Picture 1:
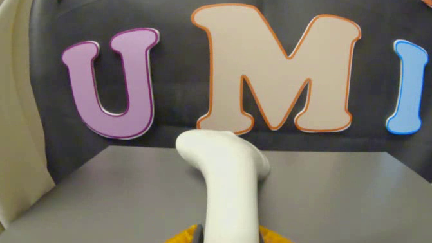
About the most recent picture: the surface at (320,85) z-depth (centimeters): 41.7
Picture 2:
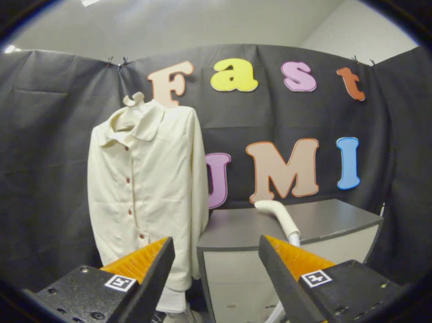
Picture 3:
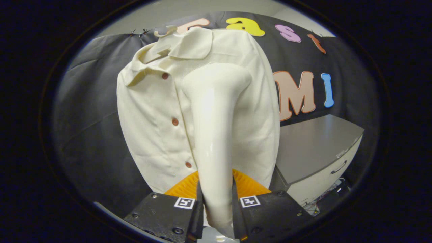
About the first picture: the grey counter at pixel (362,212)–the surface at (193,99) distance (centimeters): 38.2
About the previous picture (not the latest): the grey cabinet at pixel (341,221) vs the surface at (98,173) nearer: grey cabinet at pixel (341,221)
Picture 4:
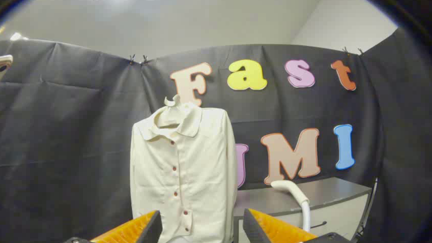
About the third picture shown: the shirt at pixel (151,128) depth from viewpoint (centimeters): 20.7
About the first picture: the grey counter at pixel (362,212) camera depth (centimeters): 15.2
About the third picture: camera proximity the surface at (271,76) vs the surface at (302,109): surface at (271,76)
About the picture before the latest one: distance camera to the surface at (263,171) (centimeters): 19.5
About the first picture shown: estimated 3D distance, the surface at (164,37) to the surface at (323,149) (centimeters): 46.8
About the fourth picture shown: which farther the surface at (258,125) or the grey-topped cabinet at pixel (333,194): surface at (258,125)
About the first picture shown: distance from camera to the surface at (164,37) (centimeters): 41.0
